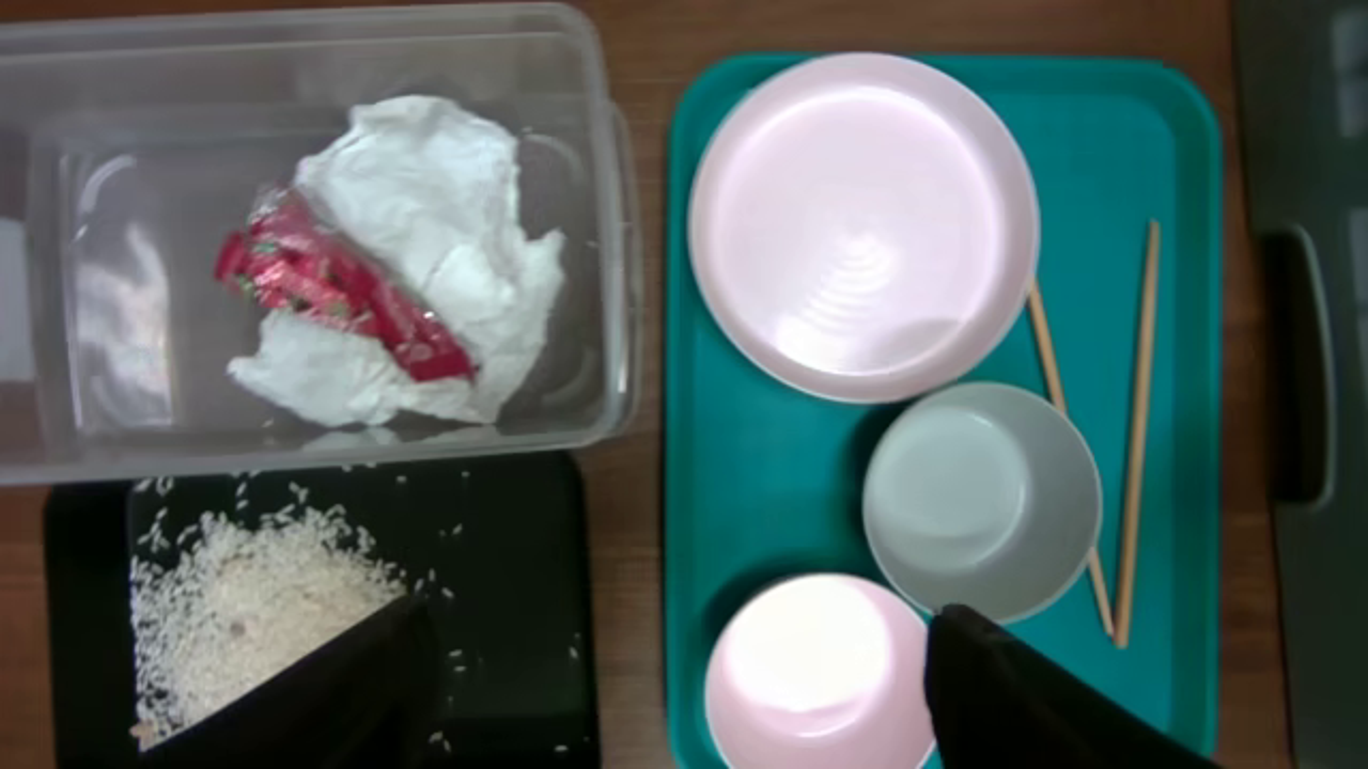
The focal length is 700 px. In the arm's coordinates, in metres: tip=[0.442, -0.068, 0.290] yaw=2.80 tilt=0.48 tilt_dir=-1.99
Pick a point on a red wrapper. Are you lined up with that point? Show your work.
Red wrapper: pixel (291, 263)
Where the gripper would land: (663, 459)
Offset right in the picture ≈ -0.188 m
Offset up in the picture ≈ 0.098 m
Picture right, in the arm's axes = (cos(yaw), sin(yaw)) = (cos(2.80), sin(2.80)) = (-0.942, 0.335)
Picture up, in the arm's axes = (-sin(yaw), cos(yaw)) = (-0.335, -0.942)
Move = offset right × picture right + offset up × picture up = -0.188 × (-0.942, 0.335) + 0.098 × (-0.335, -0.942) = (0.144, -0.155) m
Goal = tip + move = (0.442, -0.068) + (0.144, -0.155) = (0.586, -0.223) m
Length of the move = √(0.144² + (-0.155)²) = 0.212 m
Lined up (within 0.02 m)? 0.212 ≥ 0.02, so no
